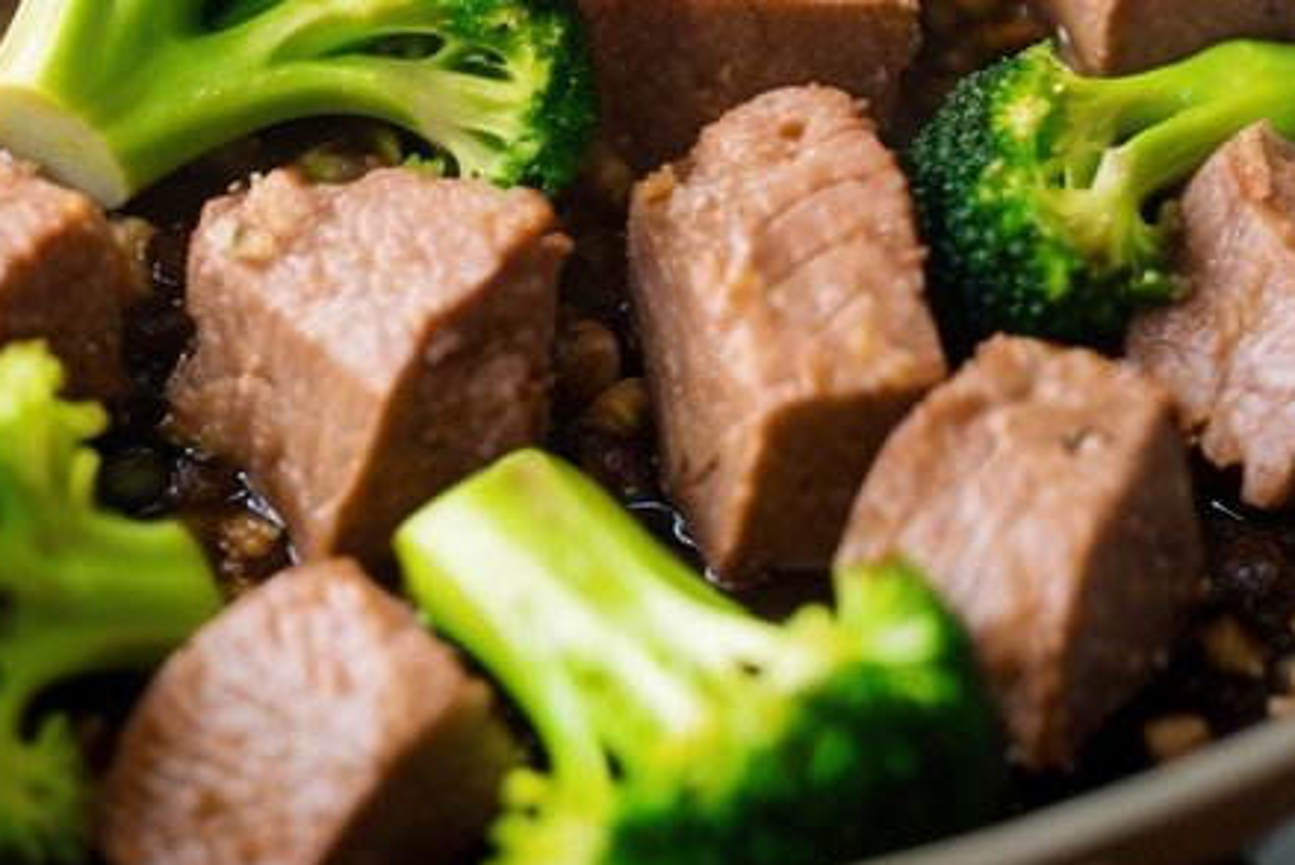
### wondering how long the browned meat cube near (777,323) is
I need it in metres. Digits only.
0.047

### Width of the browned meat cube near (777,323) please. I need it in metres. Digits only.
0.029

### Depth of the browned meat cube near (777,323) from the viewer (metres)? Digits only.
0.553

